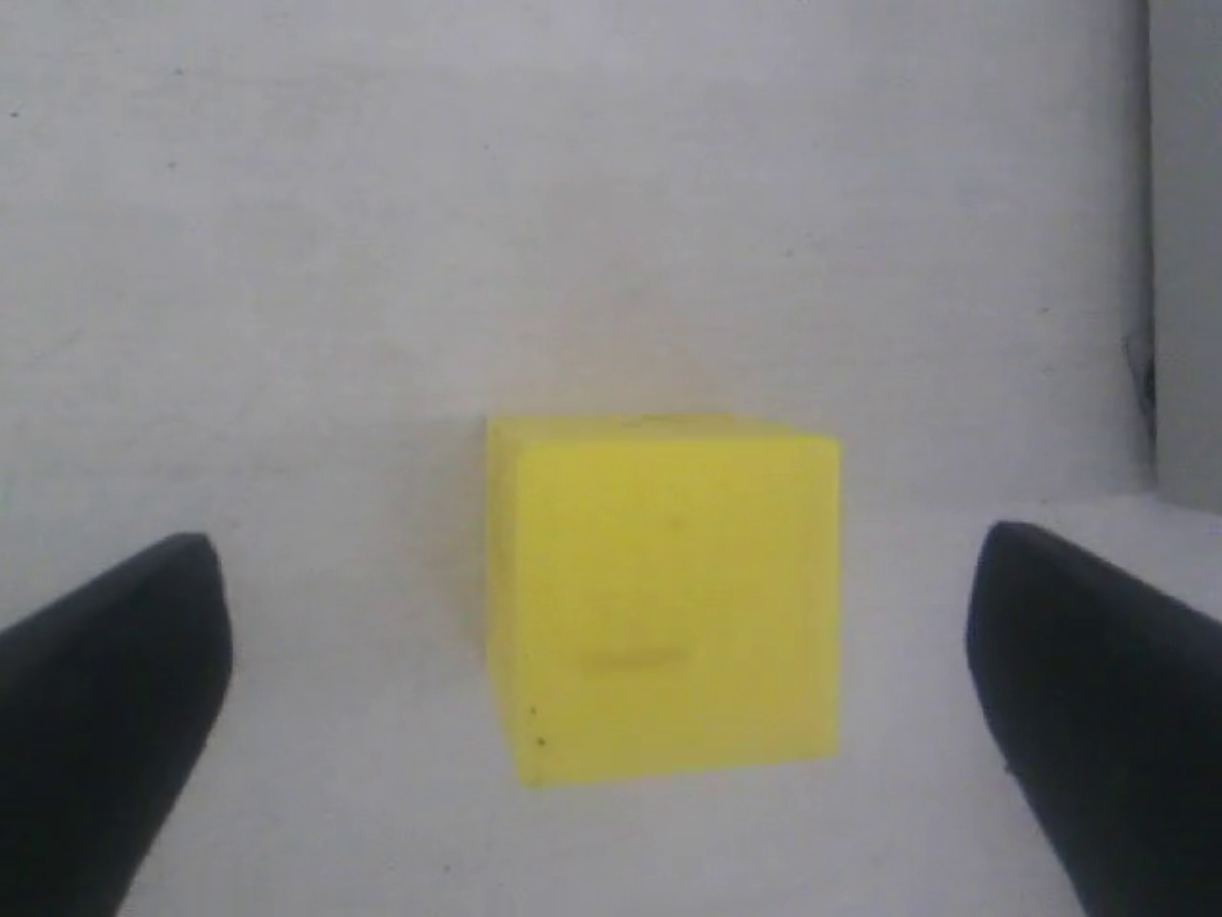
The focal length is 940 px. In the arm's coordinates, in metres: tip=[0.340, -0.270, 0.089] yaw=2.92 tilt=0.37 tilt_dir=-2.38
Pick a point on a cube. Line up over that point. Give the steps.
Cube: at (663, 545)
Where the gripper would land: (566, 589)
Gap right in the picture ≈ 0.017 m
Gap up in the picture ≈ 0.007 m
Picture right, in the arm's axes = (cos(yaw), sin(yaw)) = (cos(2.92), sin(2.92)) = (-0.976, 0.220)
Picture up, in the arm's axes = (-sin(yaw), cos(yaw)) = (-0.220, -0.976)
Move = gap right · picture right + gap up · picture up = 0.017 · (-0.976, 0.220) + 0.007 · (-0.220, -0.976) = (-0.018, -0.003) m
Goal = tip + move = (0.340, -0.270) + (-0.018, -0.003) = (0.322, -0.273) m
Distance to move = √((-0.018)² + (-0.003)²) = 0.018 m
Lined up already (within 0.02 m)? 0.018 < 0.02, so yes
